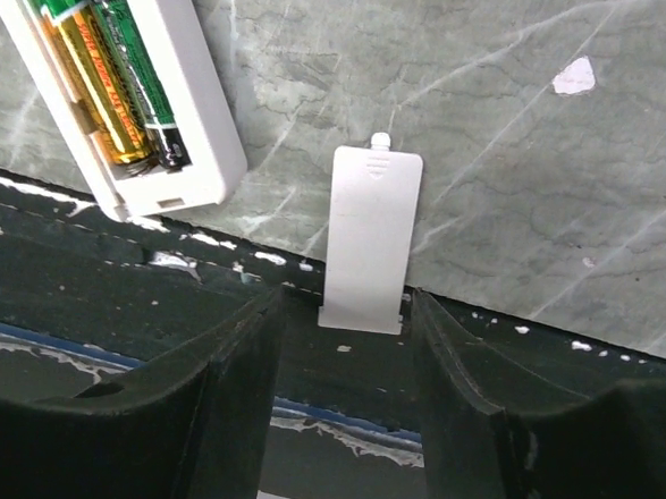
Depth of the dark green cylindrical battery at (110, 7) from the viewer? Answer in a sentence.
Looking through the camera, the dark green cylindrical battery at (110, 7) is about 4.0 inches away.
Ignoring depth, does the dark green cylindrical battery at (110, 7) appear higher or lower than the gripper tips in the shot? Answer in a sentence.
The dark green cylindrical battery at (110, 7) is higher in the shot.
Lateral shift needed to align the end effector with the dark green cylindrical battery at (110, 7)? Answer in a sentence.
In the left-right direction, the dark green cylindrical battery at (110, 7) is displaced from the claw by 1.9 inches to the left.
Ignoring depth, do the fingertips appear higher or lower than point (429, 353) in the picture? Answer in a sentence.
The fingertips are higher in the picture.
